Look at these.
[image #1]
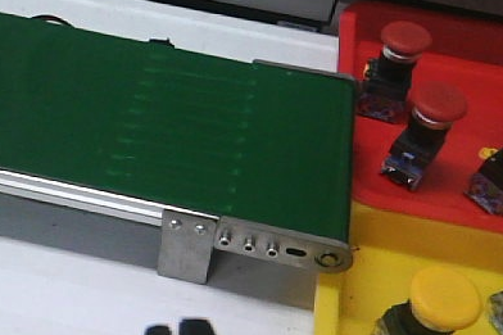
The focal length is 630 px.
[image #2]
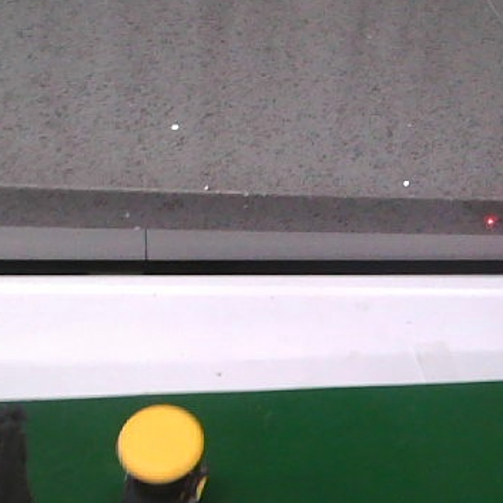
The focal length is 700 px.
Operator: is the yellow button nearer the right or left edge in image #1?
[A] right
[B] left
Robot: A
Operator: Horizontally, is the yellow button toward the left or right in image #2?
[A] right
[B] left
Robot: B
